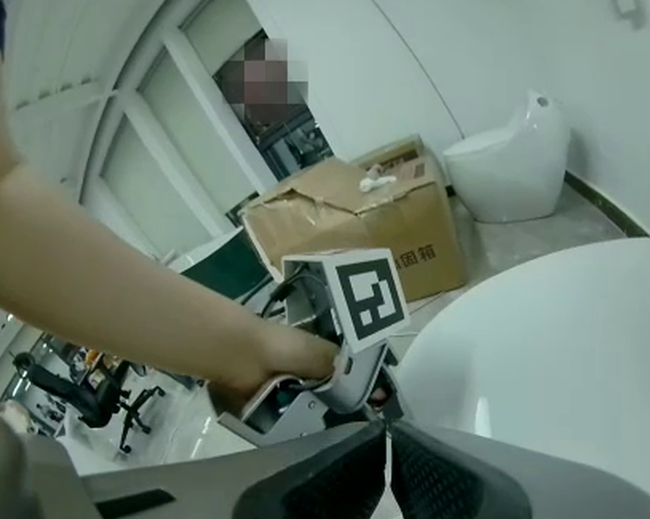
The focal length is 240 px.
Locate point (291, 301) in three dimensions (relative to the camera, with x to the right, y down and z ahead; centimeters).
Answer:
(-2.7, 3.2, 19.5)

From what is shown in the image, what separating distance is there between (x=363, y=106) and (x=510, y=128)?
103.1 cm

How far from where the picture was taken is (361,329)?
14.8 centimetres

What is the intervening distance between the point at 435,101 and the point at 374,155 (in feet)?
2.07

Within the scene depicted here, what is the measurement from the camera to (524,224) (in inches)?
39.01

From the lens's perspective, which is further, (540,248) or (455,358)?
(540,248)

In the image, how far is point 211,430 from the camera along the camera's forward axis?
43.75 inches

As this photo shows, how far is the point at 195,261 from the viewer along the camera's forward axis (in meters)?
2.51

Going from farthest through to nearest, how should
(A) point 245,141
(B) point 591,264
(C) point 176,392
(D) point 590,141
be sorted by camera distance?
(A) point 245,141
(C) point 176,392
(D) point 590,141
(B) point 591,264

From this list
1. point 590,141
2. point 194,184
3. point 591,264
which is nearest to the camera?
point 591,264

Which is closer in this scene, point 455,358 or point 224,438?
point 455,358

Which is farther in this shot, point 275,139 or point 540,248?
point 275,139

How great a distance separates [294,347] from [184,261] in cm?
316.0

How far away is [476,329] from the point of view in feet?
0.90

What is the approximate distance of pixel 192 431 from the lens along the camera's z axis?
3.954 feet

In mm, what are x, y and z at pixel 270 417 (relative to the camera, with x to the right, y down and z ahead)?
(-40, 99, 139)

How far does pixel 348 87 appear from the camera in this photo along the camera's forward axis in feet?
5.28

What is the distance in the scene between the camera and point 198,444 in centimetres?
108.3

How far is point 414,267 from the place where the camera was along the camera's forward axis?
904 mm

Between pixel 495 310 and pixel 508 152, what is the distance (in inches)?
39.65

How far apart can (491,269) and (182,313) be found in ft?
3.56

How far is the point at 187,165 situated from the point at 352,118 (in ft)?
6.68

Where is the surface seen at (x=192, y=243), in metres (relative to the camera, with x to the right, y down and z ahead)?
(-1.760, -0.248, 3.228)
